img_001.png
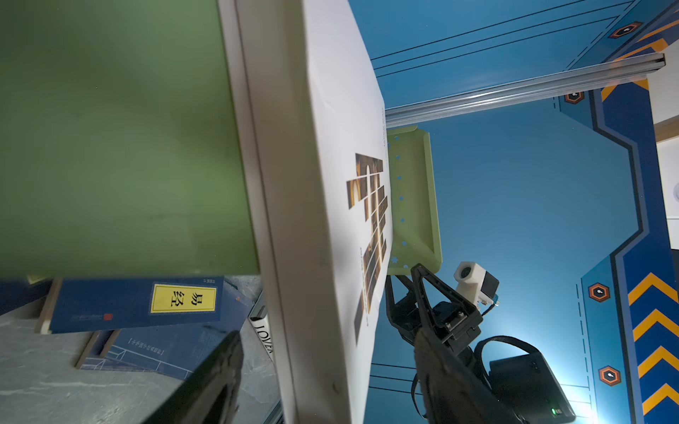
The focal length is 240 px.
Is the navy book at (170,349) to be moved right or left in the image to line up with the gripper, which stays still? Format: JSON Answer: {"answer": "right"}
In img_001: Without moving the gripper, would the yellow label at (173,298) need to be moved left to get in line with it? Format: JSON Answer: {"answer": false}
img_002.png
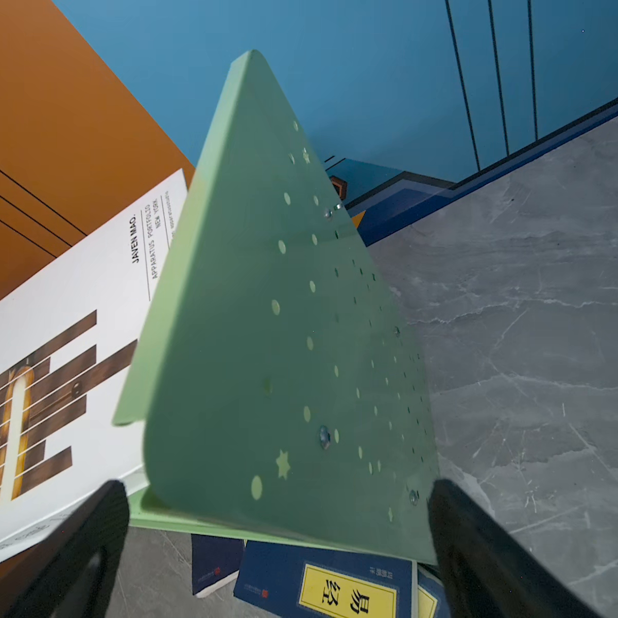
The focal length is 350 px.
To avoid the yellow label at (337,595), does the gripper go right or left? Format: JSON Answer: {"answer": "left"}
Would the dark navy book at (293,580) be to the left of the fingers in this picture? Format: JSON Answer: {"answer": false}
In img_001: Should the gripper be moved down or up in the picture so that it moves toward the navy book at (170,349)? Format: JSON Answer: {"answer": "down"}
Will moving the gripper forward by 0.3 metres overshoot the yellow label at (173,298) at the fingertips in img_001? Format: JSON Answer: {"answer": true}
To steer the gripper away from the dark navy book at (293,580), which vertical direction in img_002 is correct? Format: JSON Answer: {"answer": "up"}
